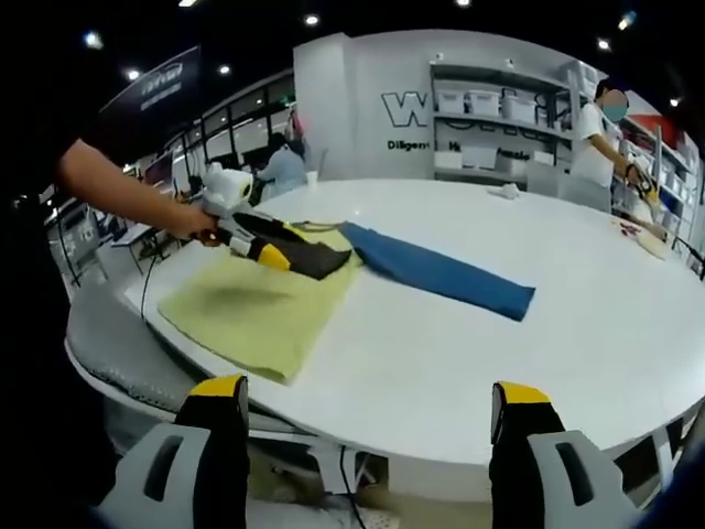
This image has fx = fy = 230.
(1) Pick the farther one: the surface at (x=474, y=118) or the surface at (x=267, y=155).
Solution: I think the surface at (x=267, y=155).
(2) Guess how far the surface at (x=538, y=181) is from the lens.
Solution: It's 5.2 feet away.
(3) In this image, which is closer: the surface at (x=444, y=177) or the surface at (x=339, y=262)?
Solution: That's the surface at (x=339, y=262).
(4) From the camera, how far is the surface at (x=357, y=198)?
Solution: It's roughly 2.7 feet from the lens.
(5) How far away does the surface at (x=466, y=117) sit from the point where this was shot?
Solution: Approximately 5.2 feet.
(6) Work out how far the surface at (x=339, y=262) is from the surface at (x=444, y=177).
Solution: Straight line: 7.8 feet.
